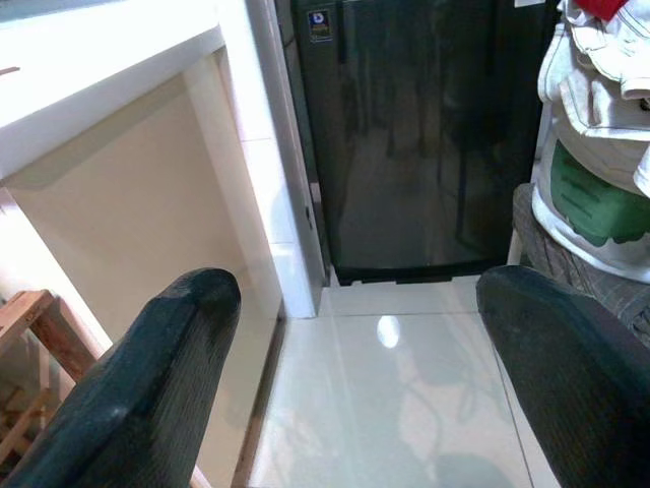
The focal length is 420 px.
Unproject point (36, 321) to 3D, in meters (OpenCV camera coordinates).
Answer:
(-0.292, 0.078, 0.413)

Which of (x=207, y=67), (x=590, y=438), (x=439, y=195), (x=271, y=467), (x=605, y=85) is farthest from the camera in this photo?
(x=439, y=195)

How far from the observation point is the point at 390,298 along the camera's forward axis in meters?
1.087

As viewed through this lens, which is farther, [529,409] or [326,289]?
[326,289]

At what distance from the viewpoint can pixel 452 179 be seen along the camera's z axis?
1.025m

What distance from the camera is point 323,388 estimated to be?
917mm

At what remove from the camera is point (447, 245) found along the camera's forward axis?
3.754ft

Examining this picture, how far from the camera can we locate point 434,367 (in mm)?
917

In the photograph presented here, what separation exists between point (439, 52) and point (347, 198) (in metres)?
0.395

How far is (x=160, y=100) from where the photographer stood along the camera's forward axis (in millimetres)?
542

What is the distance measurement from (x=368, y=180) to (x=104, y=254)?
27.94 inches

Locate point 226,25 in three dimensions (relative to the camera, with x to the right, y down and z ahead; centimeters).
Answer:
(-18.0, -38.7, 73.1)

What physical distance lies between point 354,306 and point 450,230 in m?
0.329

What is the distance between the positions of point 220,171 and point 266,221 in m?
0.207

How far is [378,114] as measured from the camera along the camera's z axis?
3.073 ft

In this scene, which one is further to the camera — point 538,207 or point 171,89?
point 538,207

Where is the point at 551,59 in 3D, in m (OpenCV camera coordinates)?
(0.321, -0.265, 0.592)

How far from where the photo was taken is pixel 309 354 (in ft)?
3.240

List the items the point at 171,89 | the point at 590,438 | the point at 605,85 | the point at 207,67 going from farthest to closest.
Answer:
the point at 207,67
the point at 171,89
the point at 605,85
the point at 590,438

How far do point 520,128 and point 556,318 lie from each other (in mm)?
985

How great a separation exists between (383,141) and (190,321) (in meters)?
0.949

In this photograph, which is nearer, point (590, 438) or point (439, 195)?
point (590, 438)

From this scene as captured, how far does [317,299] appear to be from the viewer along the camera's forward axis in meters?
1.086
